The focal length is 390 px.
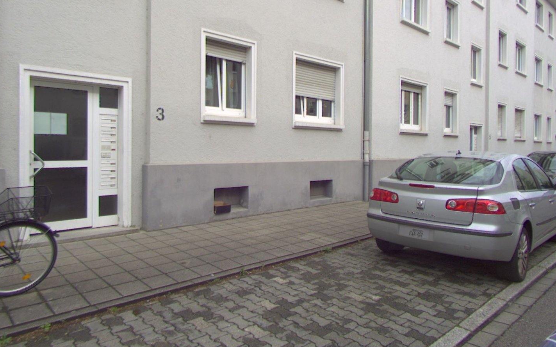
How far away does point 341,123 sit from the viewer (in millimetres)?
9508

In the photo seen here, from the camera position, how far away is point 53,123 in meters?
5.34

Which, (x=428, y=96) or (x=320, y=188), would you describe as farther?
(x=428, y=96)

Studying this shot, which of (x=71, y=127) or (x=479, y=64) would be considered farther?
(x=479, y=64)

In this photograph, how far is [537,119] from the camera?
22.2 meters

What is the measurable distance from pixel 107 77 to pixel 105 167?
1334mm

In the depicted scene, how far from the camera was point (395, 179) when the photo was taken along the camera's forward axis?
4.96 metres

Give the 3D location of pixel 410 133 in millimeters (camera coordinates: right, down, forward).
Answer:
(3864, -1134, 11692)

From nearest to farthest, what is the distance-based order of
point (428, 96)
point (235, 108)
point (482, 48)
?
1. point (235, 108)
2. point (428, 96)
3. point (482, 48)

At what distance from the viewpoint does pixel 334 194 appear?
9.41m

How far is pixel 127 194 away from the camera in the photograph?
234 inches

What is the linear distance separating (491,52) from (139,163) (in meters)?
15.7

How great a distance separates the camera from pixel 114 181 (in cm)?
600

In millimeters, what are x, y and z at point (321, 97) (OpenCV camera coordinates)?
(1035, -1763, 9372)

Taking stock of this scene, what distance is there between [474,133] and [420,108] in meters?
4.68

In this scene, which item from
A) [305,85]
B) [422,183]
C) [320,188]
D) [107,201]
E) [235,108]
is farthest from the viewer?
[320,188]

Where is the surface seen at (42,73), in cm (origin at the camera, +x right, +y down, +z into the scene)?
(-322, -131, 498)

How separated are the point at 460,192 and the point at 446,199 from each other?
15 centimetres

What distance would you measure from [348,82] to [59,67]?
265 inches

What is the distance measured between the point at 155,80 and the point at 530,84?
68.3ft

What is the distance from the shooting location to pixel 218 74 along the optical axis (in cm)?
728

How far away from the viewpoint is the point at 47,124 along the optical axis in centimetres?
529

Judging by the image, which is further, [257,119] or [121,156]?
[257,119]
